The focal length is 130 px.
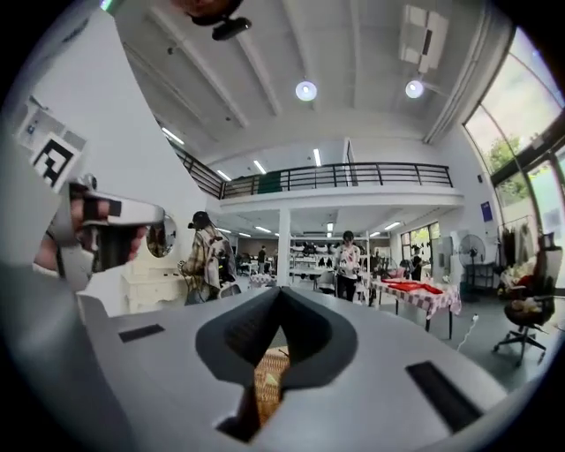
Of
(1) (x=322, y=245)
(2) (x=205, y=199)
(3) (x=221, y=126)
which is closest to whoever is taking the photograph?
(2) (x=205, y=199)

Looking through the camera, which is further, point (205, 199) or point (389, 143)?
point (389, 143)

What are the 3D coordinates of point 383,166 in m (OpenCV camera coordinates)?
(2.731, -1.563, 2.988)

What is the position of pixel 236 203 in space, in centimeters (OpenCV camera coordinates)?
(-142.4, -59.7, 383.5)

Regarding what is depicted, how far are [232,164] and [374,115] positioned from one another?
5.543 meters

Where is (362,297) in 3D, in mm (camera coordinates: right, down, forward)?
(2042, 1940, 2910)

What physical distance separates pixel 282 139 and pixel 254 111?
4.657ft

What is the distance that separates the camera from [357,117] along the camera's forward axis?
10.663 ft

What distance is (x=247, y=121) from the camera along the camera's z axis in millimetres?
4078

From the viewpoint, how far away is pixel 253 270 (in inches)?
235.94

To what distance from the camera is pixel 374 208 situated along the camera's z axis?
2.969 metres

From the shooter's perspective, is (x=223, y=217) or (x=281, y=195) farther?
(x=223, y=217)

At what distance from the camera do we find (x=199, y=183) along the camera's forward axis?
11.296 feet

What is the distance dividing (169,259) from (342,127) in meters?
5.214

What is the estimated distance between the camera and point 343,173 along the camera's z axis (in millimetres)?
3335

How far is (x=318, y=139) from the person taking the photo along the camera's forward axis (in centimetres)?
366.3

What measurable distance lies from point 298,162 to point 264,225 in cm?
289.0

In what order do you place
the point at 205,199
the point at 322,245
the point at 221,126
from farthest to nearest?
1. the point at 221,126
2. the point at 322,245
3. the point at 205,199

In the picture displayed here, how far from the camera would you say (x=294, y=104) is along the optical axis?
11.321 ft

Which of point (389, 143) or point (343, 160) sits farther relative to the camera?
point (343, 160)

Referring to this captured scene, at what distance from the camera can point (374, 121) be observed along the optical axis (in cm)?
310.4

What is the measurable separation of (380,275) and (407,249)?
274.1 cm

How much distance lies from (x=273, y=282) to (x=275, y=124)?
196.43 inches
